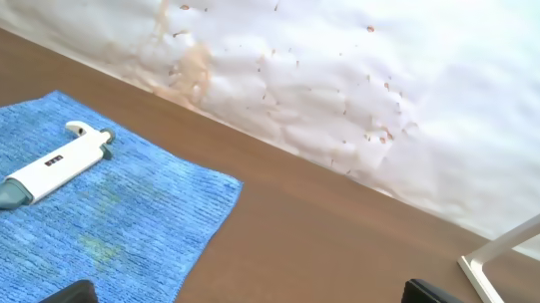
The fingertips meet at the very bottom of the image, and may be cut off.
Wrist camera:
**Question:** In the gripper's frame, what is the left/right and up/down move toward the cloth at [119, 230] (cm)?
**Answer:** 12.8 centimeters left, 10.6 centimeters down.

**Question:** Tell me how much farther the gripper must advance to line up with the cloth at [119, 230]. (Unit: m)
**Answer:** Around 0.176 meters.

